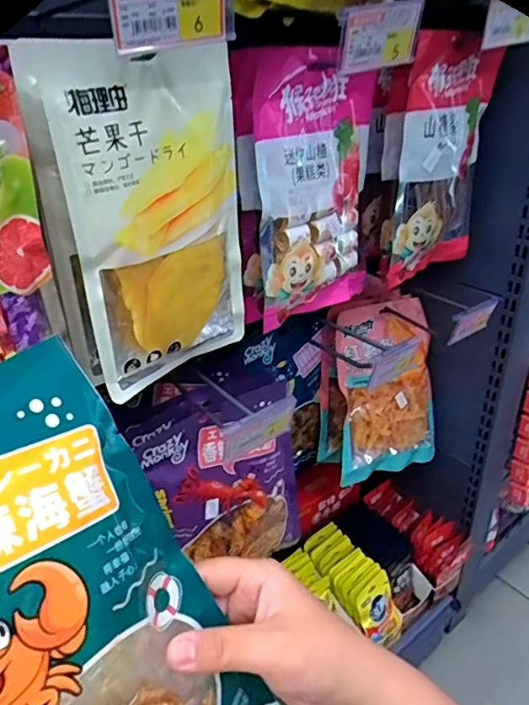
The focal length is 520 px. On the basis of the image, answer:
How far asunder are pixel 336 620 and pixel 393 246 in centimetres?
40.8

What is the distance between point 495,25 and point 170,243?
0.388m

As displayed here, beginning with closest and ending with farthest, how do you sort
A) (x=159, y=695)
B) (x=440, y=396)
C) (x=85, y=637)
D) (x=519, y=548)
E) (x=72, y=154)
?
(x=85, y=637)
(x=159, y=695)
(x=72, y=154)
(x=440, y=396)
(x=519, y=548)

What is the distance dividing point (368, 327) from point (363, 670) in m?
0.515

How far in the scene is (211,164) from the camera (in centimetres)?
40.3

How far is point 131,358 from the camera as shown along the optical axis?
1.376ft

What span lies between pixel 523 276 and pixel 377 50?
15.85 inches

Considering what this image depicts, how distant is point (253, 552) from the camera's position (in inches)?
25.15

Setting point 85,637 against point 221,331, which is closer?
point 85,637

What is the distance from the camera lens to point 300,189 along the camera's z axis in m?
0.482

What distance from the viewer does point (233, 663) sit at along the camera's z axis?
0.893 feet

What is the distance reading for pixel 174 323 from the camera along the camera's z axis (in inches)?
17.04

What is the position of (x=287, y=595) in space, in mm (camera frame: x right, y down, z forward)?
(14, 144, 306)

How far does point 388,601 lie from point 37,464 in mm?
773

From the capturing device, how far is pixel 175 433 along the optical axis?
533 millimetres

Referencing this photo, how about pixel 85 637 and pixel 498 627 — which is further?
pixel 498 627

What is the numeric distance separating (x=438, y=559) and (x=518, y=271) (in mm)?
515

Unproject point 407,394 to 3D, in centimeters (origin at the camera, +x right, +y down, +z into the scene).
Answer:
(21.6, 6.3, 78.1)

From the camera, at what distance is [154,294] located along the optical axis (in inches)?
15.99

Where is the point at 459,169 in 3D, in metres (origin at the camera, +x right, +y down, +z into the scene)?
(0.221, -0.207, 0.584)

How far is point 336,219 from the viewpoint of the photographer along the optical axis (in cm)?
52.9

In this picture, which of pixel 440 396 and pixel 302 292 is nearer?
pixel 302 292

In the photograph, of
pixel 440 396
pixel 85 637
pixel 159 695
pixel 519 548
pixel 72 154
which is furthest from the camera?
pixel 519 548
